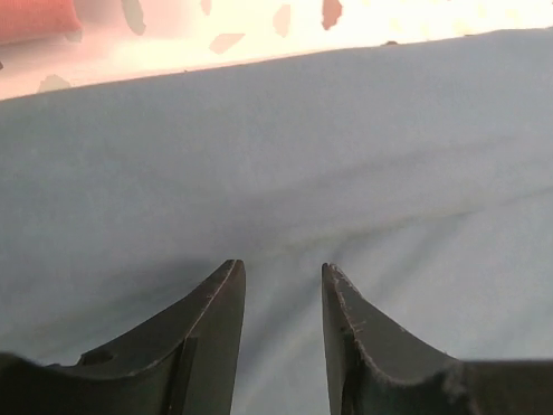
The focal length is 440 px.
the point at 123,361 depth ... 2.8 inches
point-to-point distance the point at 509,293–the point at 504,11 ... 7.0 inches
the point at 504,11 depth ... 10.4 inches
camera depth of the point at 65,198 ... 7.1 inches
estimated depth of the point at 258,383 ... 8.1 inches
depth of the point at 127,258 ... 7.4 inches
